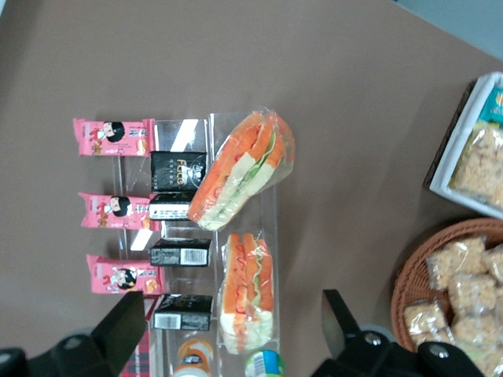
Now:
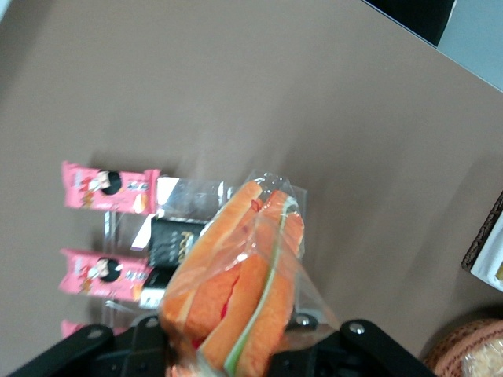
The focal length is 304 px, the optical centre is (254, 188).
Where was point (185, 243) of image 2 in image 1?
[180, 167]
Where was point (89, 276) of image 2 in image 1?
[105, 212]
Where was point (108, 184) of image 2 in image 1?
[112, 133]
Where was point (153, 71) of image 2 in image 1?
[141, 38]
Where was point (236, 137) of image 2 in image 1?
[218, 89]
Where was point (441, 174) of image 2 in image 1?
[398, 107]
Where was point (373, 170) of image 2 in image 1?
[339, 108]
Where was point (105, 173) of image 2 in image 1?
[109, 123]
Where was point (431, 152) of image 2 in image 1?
[387, 89]
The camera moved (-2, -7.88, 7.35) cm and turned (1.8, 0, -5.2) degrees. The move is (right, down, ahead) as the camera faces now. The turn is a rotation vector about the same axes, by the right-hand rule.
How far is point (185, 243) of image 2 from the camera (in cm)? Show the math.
Same point in image 1: (180, 167)
Lens distortion: small
With the camera's turn undone = (180, 167) rotated by (-1.8, 0, 5.2) degrees = (182, 170)
Parallax in y = 170 - 243 = -73 px
Pixels from centre = 170 - 188 = -18 px
Depth = (focal length * move down - pixels from centre * move ahead) / parallax = (304 * (-7.88) - (-18) * 7.35) / (-73) = (-2395.52 - (-132.3)) / (-73) = -2263.22 / (-73) = 31.0 cm
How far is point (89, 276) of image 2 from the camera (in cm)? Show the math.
Same point in image 1: (105, 212)
Lens distortion: small
With the camera's turn undone = (105, 212) rotated by (-1.8, 0, 5.2) degrees = (103, 208)
Parallax in y = 208 - 276 = -68 px
Pixels from centre = 208 - 188 = 20 px
Depth = (focal length * move down - pixels from centre * move ahead) / parallax = (304 * (-7.88) - 20 * 7.35) / (-68) = (-2395.52 - 147) / (-68) = -2542.52 / (-68) = 37.4 cm
